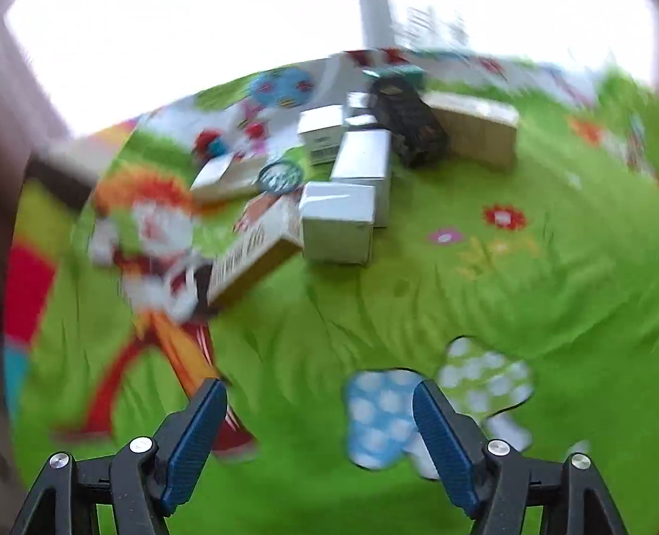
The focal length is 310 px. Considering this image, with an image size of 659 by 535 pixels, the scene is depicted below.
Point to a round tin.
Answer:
(279,175)

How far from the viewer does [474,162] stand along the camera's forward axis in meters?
0.254

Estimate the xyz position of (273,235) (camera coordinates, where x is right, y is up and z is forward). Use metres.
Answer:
(-0.027, 0.016, 0.153)

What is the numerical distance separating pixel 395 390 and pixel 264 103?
39.3 centimetres

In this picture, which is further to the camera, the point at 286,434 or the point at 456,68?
the point at 456,68

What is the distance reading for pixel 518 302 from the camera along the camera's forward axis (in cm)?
16.3

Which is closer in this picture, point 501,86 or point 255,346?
point 255,346

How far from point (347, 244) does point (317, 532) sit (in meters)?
0.148

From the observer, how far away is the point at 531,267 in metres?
0.176

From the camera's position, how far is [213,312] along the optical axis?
0.174 m

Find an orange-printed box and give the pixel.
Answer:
(255, 253)

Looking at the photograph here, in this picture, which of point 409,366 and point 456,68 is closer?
point 409,366

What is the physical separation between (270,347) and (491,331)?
120mm

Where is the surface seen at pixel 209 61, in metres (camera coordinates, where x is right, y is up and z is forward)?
(-0.191, 0.344, 0.407)

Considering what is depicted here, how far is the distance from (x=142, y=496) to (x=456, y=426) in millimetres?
83

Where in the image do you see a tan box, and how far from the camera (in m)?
[476,126], 0.235 m

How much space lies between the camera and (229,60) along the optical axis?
42.1 centimetres

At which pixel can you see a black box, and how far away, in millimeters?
[408,119], 235 millimeters

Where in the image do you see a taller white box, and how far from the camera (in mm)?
(363, 162), 189 mm

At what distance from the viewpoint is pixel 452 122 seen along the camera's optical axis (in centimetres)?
24.3

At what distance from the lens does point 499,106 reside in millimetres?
229

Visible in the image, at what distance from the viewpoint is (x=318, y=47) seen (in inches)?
17.84
